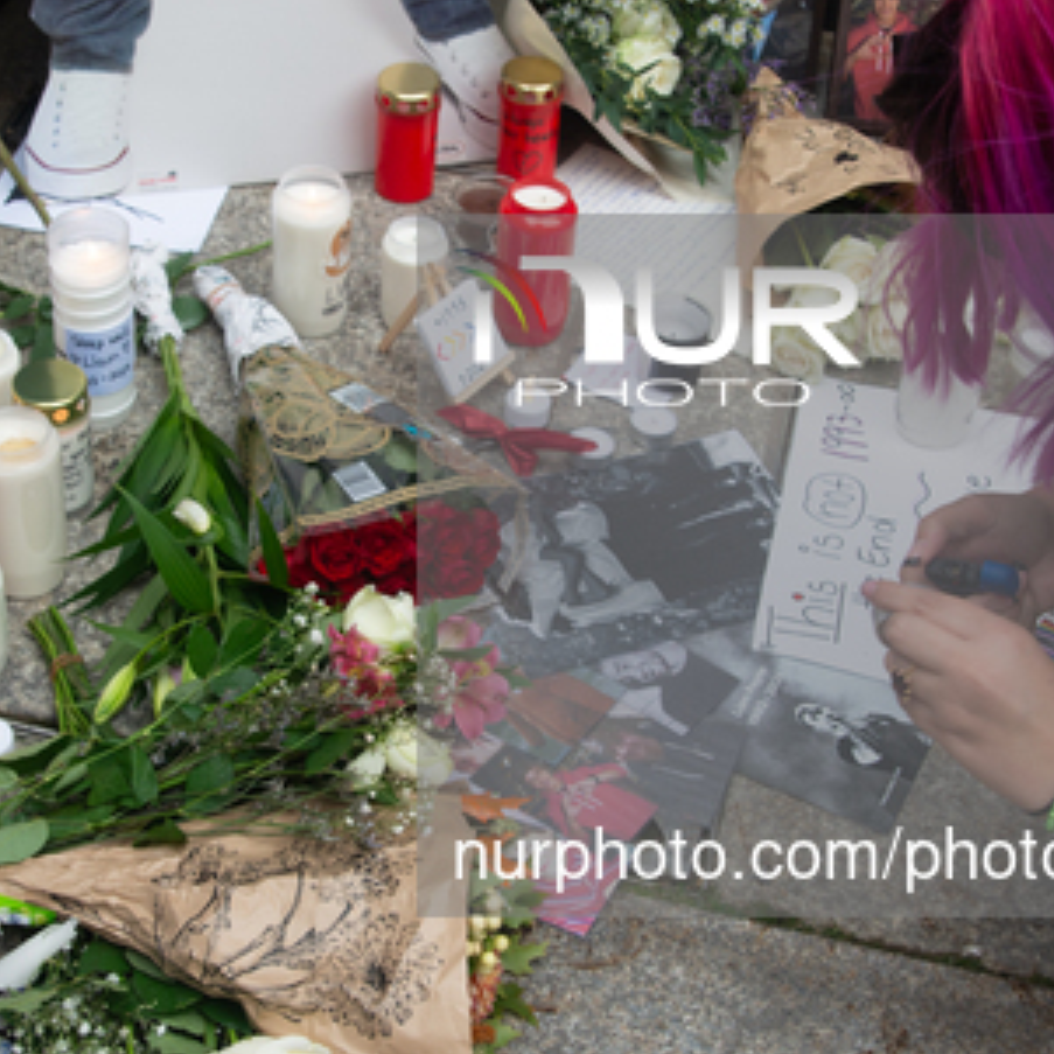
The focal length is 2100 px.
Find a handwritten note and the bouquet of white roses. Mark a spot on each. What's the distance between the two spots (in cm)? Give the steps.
Handwritten note: pixel (863, 519), depth: about 140.4 cm
Bouquet of white roses: pixel (653, 19), depth: about 218.3 cm
Difference across the image: about 54.0 cm
Depth difference = 218.3 - 140.4 = 77.9 cm
Straight-line distance = sqrt(difference across the image^2 + depth difference^2) = sqrt(54.0^2 + 77.9^2) = 94.8 cm
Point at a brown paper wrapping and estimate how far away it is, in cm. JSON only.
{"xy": [278, 943], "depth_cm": 138.1}
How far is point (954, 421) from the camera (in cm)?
140.3
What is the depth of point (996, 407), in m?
1.397
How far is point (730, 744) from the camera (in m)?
1.507
